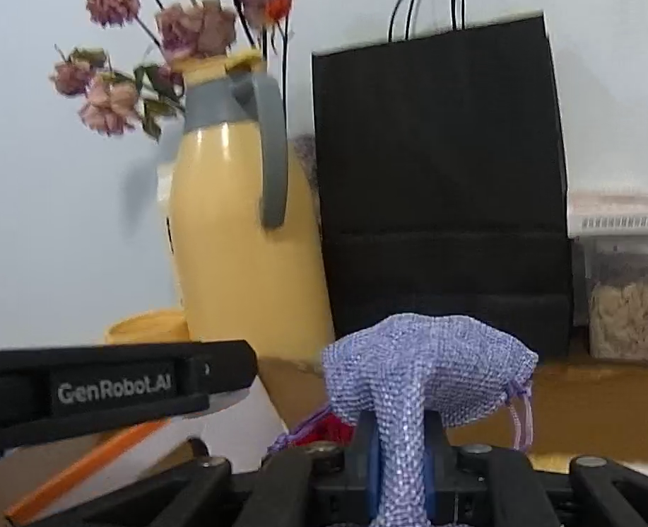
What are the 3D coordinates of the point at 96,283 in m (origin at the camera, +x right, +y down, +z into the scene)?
(-0.442, 0.032, 0.951)

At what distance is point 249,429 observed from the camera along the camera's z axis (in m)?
0.363

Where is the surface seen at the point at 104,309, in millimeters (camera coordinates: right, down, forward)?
(-427, 82, 955)

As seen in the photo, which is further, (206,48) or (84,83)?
(84,83)

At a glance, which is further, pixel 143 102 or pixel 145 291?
pixel 145 291

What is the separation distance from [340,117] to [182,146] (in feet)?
0.554

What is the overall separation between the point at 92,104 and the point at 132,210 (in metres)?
0.358

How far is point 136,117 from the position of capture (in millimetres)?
558

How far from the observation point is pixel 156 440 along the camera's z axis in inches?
11.67

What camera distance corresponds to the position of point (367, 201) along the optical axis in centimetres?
53.9

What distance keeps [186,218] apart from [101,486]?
0.256 metres

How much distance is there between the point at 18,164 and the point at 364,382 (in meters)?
1.154

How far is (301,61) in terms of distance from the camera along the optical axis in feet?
2.152

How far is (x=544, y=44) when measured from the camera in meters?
0.407

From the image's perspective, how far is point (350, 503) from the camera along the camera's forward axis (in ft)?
0.283

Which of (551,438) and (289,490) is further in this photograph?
(551,438)

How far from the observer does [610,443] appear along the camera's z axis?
10.84 inches
